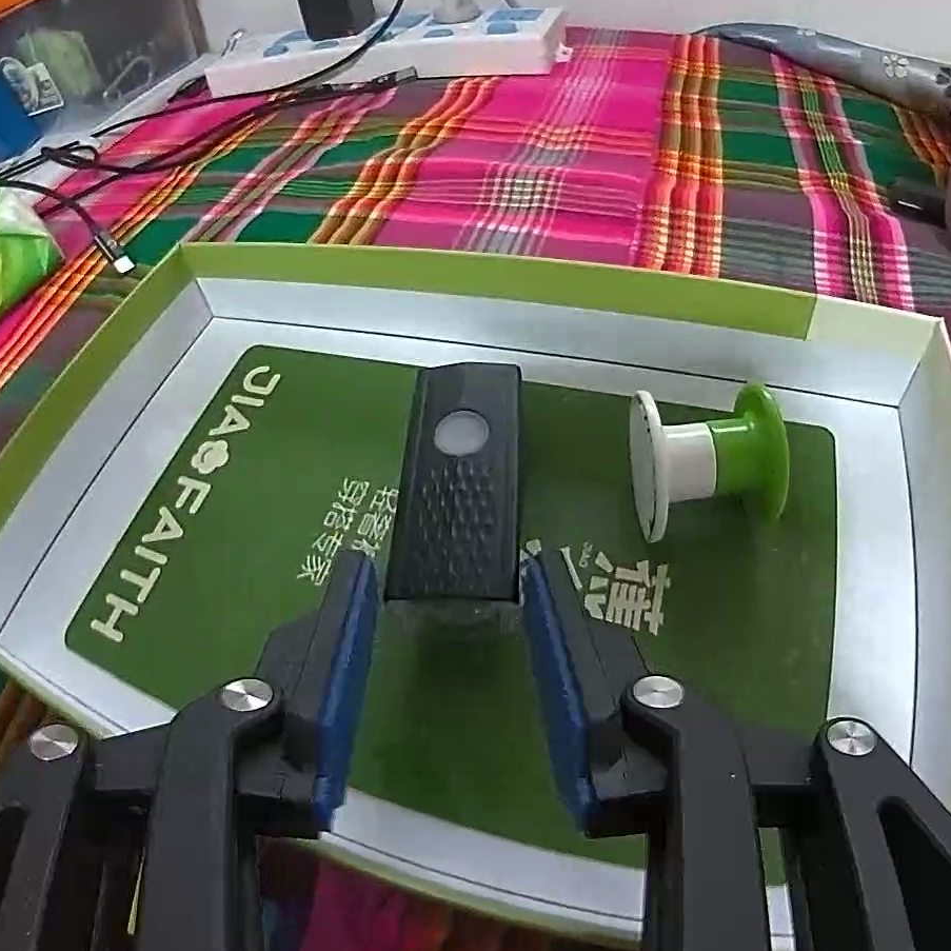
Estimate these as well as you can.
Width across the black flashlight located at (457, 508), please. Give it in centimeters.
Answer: 2.5 cm
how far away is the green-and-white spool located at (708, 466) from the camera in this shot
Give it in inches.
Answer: 5.0 in
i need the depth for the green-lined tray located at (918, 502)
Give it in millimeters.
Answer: 130 mm
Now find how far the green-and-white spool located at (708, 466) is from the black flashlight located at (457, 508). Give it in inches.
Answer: 2.1 in
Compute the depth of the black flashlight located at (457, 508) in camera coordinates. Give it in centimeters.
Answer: 13.4 cm
